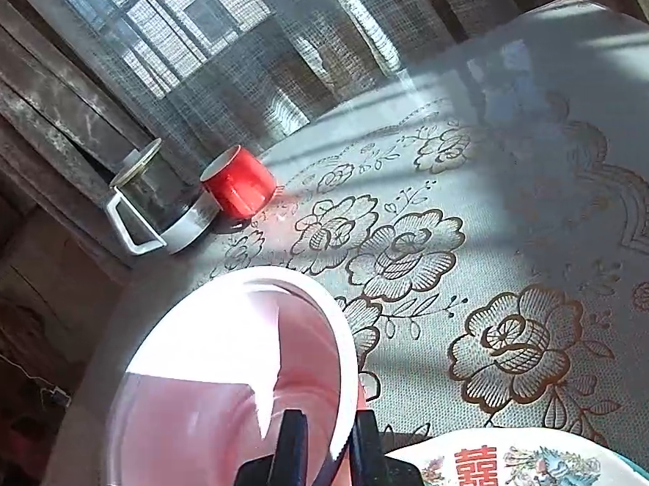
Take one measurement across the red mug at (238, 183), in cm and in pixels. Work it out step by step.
True size ≈ 8.3 cm
Opposite edges: (218, 203), (261, 163)
Size in pixels = √((261 - 218)² + (203 - 163)²) = 59 px
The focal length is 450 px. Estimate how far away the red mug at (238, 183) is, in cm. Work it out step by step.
Distance = focal length · true size / size in pixels = 450 · 8.3 / 59 = 63.3 cm
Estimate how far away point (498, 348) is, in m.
0.27
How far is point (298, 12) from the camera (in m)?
0.87
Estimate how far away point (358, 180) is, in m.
0.52
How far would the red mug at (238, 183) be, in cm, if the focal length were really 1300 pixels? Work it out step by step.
Distance = focal length · true size / size in pixels = 1300 · 8.3 / 59 = 182.9 cm
